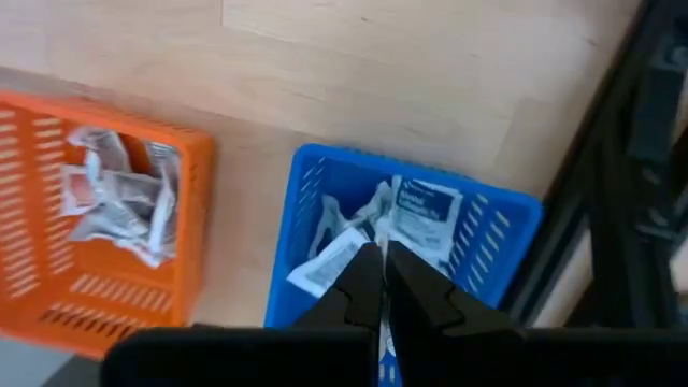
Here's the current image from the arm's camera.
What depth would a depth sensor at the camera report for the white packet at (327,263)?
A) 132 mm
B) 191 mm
B)
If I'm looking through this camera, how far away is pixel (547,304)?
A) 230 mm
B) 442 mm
A)
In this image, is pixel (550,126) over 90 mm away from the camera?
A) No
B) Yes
B)
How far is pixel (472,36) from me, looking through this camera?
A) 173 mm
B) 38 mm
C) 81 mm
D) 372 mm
A)
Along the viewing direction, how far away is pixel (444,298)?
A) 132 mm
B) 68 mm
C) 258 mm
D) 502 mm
B)
